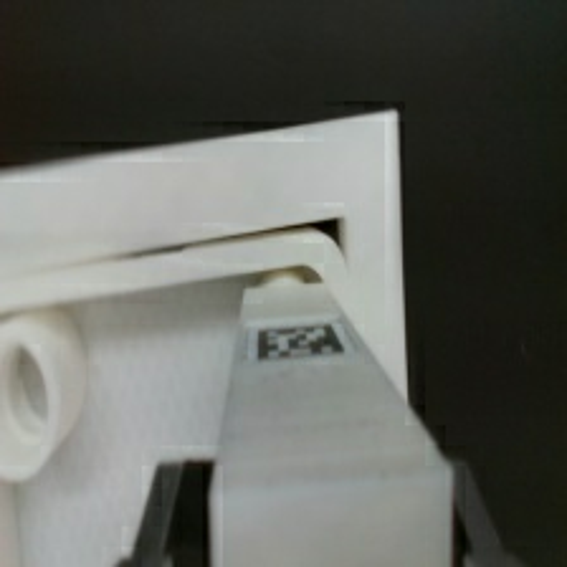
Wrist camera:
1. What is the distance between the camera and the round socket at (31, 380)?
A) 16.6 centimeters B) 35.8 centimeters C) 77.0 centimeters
A
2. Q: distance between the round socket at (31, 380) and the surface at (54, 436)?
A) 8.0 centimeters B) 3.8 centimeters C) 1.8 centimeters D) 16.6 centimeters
C
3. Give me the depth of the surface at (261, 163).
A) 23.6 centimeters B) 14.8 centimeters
B
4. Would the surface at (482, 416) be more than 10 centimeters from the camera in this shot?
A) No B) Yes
B
